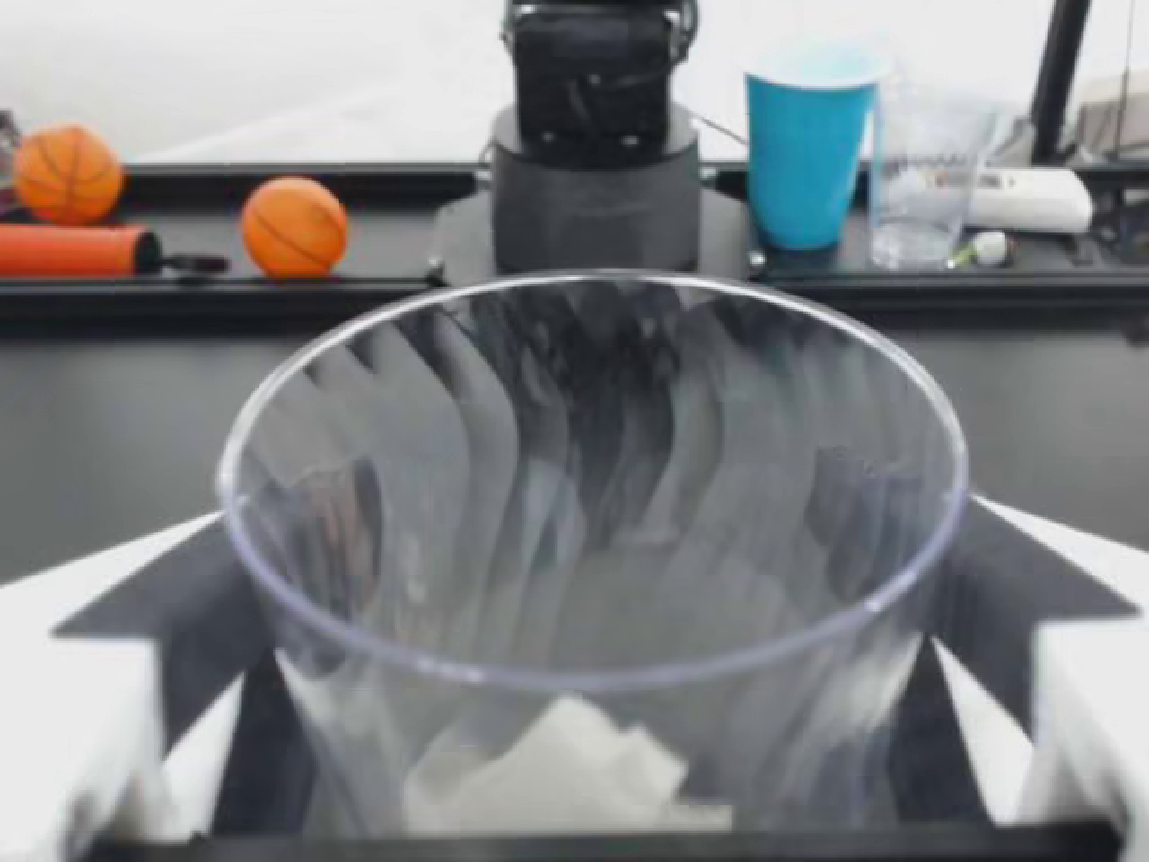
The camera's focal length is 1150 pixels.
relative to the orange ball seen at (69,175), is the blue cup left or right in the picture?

right

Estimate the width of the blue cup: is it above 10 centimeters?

no

